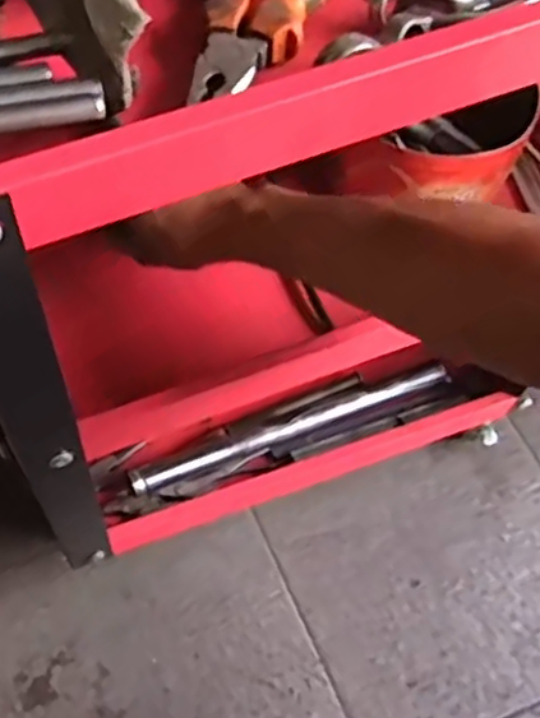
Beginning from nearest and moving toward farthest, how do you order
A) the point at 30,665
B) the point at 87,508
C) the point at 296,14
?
the point at 296,14 < the point at 87,508 < the point at 30,665

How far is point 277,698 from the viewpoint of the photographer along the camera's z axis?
73.4cm

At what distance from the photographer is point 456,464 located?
2.821 feet

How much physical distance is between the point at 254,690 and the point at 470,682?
0.641 ft

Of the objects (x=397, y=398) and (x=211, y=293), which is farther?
(x=397, y=398)

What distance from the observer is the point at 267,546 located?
0.797 m

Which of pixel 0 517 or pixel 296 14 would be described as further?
pixel 0 517

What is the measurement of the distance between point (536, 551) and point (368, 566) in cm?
16.6

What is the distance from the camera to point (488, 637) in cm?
77.5

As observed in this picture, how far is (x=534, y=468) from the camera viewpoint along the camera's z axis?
0.859 m

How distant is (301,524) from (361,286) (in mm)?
402

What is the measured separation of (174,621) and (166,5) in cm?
55.6

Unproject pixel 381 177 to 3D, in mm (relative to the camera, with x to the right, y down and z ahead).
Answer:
(79, -131, 598)

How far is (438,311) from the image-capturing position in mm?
448

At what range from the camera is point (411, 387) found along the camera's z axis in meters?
0.774

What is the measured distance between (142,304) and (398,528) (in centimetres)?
38.5

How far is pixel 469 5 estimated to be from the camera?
1.289ft

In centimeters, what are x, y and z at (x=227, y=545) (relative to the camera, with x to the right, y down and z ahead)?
(-4.2, 18.3, 79.0)

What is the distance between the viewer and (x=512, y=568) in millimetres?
815

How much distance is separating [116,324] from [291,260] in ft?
0.539

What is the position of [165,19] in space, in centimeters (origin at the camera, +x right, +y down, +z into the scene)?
(-5.2, -16.6, 39.4)

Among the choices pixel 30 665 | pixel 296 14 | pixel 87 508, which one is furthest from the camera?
pixel 30 665
